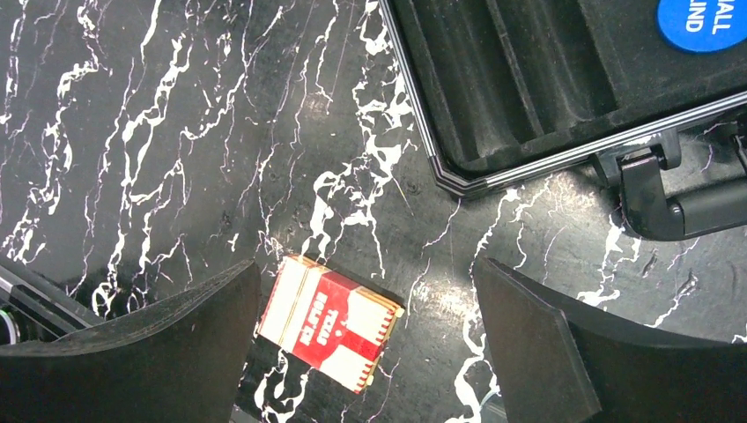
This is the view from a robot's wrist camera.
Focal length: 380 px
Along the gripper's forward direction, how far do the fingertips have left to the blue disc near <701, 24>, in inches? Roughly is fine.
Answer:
Close to 5 inches.
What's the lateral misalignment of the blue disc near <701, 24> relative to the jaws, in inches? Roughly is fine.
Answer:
7 inches right.
